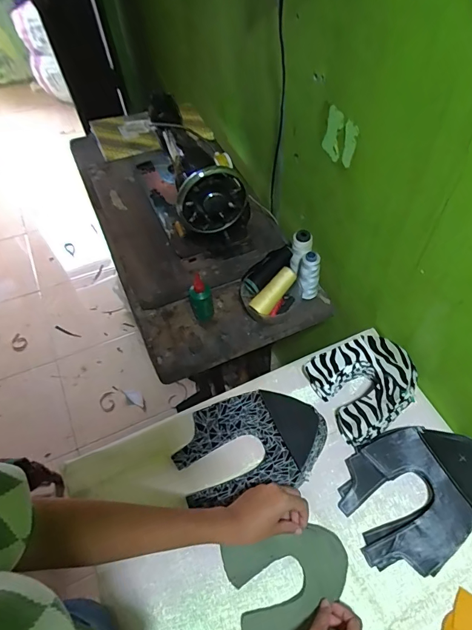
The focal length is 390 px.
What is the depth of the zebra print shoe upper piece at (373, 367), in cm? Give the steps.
Edges: (328, 348), (382, 433)
Real span ≈ 17.8 cm
Span in the image = √((382 − 328)² + (433 − 348)²) = 101 px
Distance = focal length × real span ÷ span in the image = 390 × 17.8 ÷ 101 = 68.7 cm
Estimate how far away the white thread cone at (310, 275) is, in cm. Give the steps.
Edges: (309, 251), (307, 300)
Real span ≈ 10.1 cm
Span in the image = √((309 − 307)² + (300 − 251)²) = 49 px
Distance = focal length × real span ÷ span in the image = 390 × 10.1 ÷ 49 = 80.4 cm
